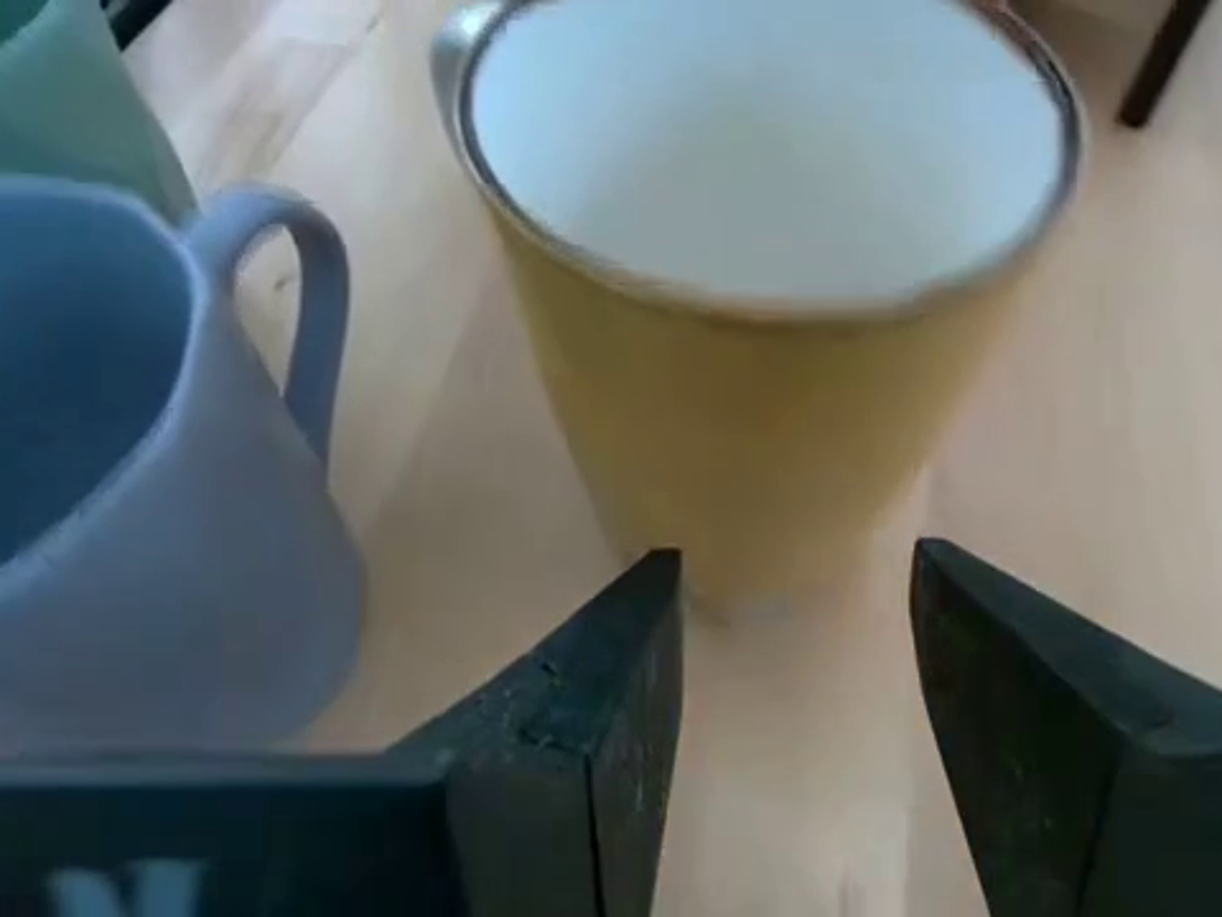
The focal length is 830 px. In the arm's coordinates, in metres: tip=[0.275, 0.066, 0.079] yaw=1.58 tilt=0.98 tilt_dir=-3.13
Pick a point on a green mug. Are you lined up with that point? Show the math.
Green mug: at (16, 98)
Going straight down, the gripper lands at: (757, 773)
Error right in the picture ≈ -0.147 m
Error up in the picture ≈ 0.101 m
Picture right, in the arm's axes = (cos(yaw), sin(yaw)) = (cos(1.58), sin(1.58)) = (-0.009, 1.000)
Picture up, in the arm's axes = (-sin(yaw), cos(yaw)) = (-1.000, -0.009)
Move = error right × picture right + error up × picture up = -0.147 × (-0.009, 1.000) + 0.101 × (-1.000, -0.009) = (-0.100, -0.148) m
New position = tip + move = (0.275, 0.066) + (-0.100, -0.148) = (0.175, -0.082) m
Distance to move = √((-0.100)² + (-0.148)²) = 0.179 m
Lined up (within 0.02 m)? 0.179 ≥ 0.02, so no
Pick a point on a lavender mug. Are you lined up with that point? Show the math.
Lavender mug: at (131, 574)
Going straight down, the gripper lands at: (757, 773)
Error right in the picture ≈ -0.086 m
Error up in the picture ≈ 0.001 m
Picture right, in the arm's axes = (cos(yaw), sin(yaw)) = (cos(1.58), sin(1.58)) = (-0.009, 1.000)
Picture up, in the arm's axes = (-sin(yaw), cos(yaw)) = (-1.000, -0.009)
Move = error right × picture right + error up × picture up = -0.086 × (-0.009, 1.000) + 0.001 × (-1.000, -0.009) = (0.000, -0.086) m
New position = tip + move = (0.275, 0.066) + (0.000, -0.086) = (0.275, -0.020) m
Distance to move = √(0.000² + (-0.086)²) = 0.086 m
Lined up (within 0.02 m)? 0.086 ≥ 0.02, so no
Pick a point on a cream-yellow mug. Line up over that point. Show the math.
Cream-yellow mug: at (775, 174)
Going straight down, the gripper lands at: (757, 773)
Error right in the picture ≈ -0.002 m
Error up in the picture ≈ 0.046 m
Picture right, in the arm's axes = (cos(yaw), sin(yaw)) = (cos(1.58), sin(1.58)) = (-0.009, 1.000)
Picture up, in the arm's axes = (-sin(yaw), cos(yaw)) = (-1.000, -0.009)
Move = error right × picture right + error up × picture up = -0.002 × (-0.009, 1.000) + 0.046 × (-1.000, -0.009) = (-0.046, -0.002) m
New position = tip + move = (0.275, 0.066) + (-0.046, -0.002) = (0.229, 0.064) m
Distance to move = √((-0.046)² + (-0.002)²) = 0.046 m
Lined up to begin with (within 0.02 m)? 0.046 ≥ 0.02, so no
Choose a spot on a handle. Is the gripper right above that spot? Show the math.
Handle: at (248, 212)
Going straight down, the gripper lands at: (757, 773)
Error right in the picture ≈ -0.093 m
Error up in the picture ≈ 0.071 m
Picture right, in the arm's axes = (cos(yaw), sin(yaw)) = (cos(1.58), sin(1.58)) = (-0.009, 1.000)
Picture up, in the arm's axes = (-sin(yaw), cos(yaw)) = (-1.000, -0.009)
Move = error right × picture right + error up × picture up = -0.093 × (-0.009, 1.000) + 0.071 × (-1.000, -0.009) = (-0.070, -0.094) m
New position = tip + move = (0.275, 0.066) + (-0.070, -0.094) = (0.205, -0.028) m
Distance to move = √((-0.070)² + (-0.094)²) = 0.117 m
Lined up (within 0.02 m)? 0.117 ≥ 0.02, so no
